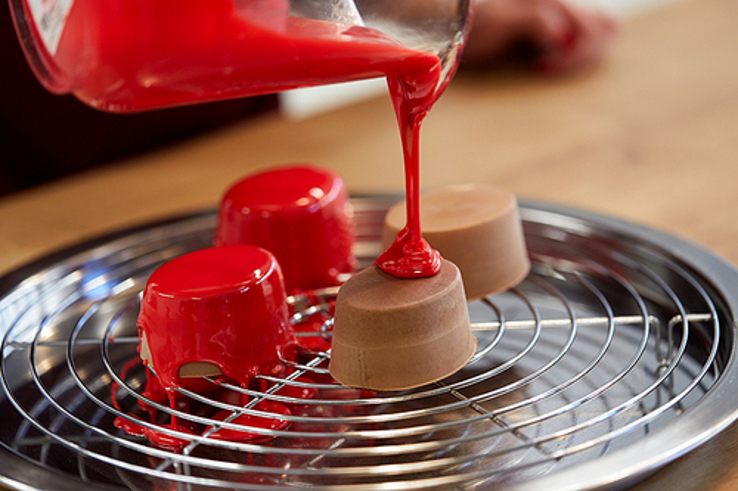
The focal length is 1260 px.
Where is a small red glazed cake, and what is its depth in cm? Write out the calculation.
Position in the image: (214, 316)
Opposite edges: (140, 342), (284, 292)
Size in the image = sqrt((284 - 140)^2 + (342 - 292)^2) = 152 px
Real size ≈ 7.1 cm
Distance from the camera = focal length * real size / size in the image = 1260 * 7.1 / 152 = 58.9 cm
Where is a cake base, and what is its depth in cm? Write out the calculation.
Position in the image: (400, 329)
Opposite edges: (331, 350), (467, 311)
Size in the image = sqrt((467 - 331)^2 + (350 - 311)^2) = 141 px
Real size ≈ 6.3 cm
Distance from the camera = focal length * real size / size in the image = 1260 * 6.3 / 141 = 56.3 cm
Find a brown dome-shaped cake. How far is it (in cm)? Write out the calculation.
Position in the image: (471, 235)
Opposite edges: (402, 202), (529, 269)
Size in the image = sqrt((529 - 402)^2 + (269 - 202)^2) = 144 px
Real size ≈ 7.3 cm
Distance from the camera = focal length * real size / size in the image = 1260 * 7.3 / 144 = 63.9 cm
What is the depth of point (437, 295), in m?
0.56
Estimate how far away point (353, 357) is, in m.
0.57
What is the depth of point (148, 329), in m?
0.60
